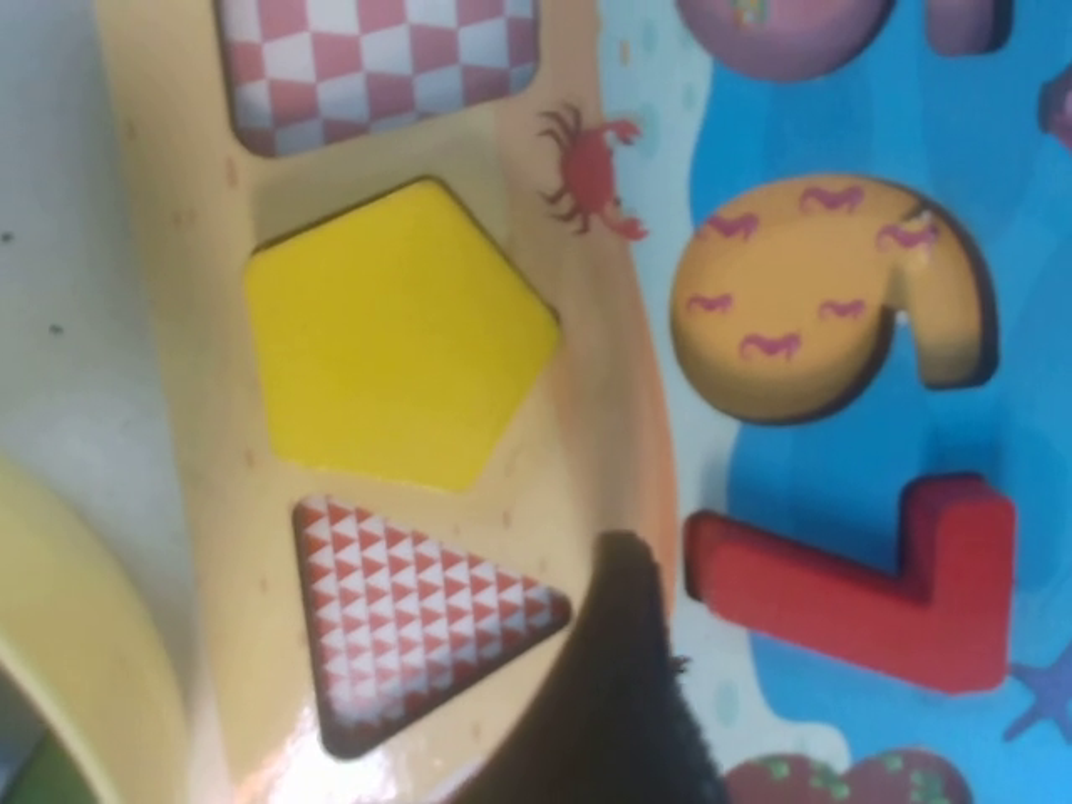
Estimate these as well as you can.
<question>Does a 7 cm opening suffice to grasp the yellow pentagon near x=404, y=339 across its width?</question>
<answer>yes</answer>
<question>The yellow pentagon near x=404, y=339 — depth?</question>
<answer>Estimated at 11.5 cm.</answer>
